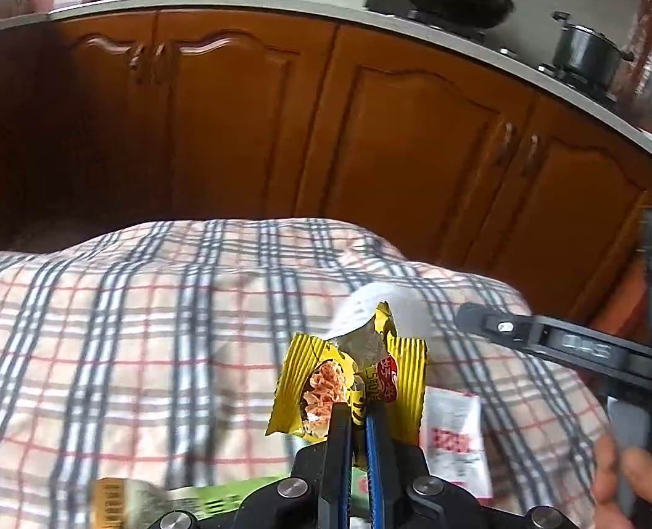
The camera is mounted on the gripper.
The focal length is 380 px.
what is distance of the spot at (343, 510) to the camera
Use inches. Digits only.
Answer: 2.7
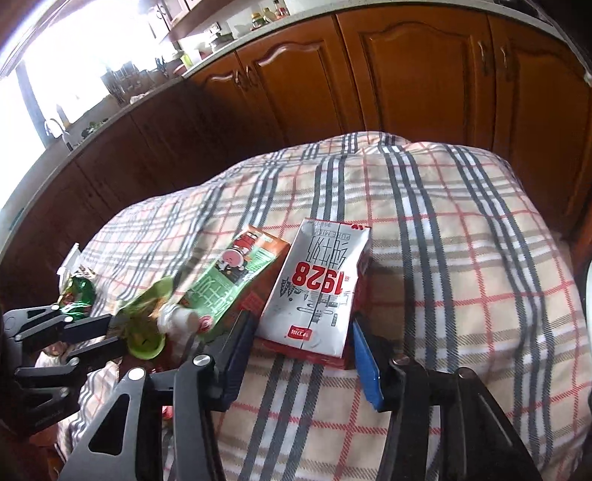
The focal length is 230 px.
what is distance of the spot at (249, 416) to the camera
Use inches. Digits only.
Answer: 4.2
